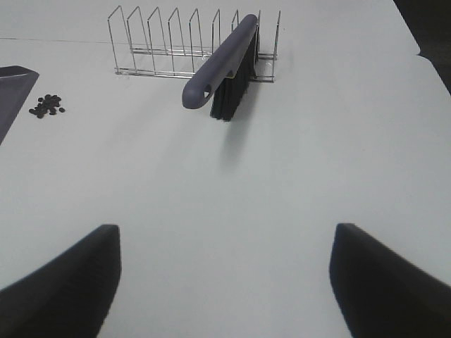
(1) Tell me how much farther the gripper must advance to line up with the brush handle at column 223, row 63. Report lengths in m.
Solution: 0.359
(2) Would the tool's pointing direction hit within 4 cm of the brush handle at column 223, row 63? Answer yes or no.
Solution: yes
